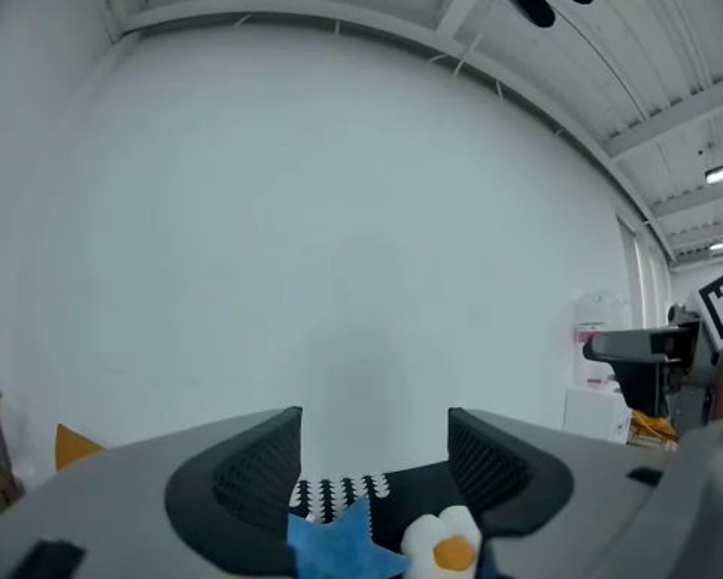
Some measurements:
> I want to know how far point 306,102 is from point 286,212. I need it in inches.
That's roughly 20.4 in.
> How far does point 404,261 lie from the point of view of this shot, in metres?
Somewhere near 0.729 m.
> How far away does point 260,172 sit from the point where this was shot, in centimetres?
I'd say 66.5 cm.
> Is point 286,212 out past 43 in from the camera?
No.
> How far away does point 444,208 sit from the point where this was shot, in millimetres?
Depth: 813 mm.
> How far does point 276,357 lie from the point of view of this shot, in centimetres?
Somewhere near 58.7 cm.
